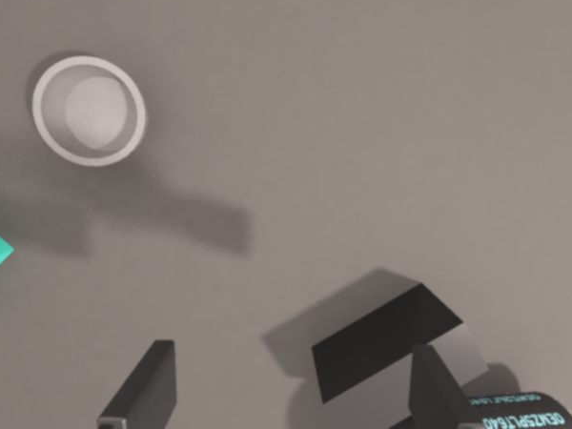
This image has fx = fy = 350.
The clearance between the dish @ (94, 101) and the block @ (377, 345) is 5.9 inches.
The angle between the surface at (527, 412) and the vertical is 4 degrees.
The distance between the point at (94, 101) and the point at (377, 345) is 7.6 inches.
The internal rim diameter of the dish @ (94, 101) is 1.7 inches.
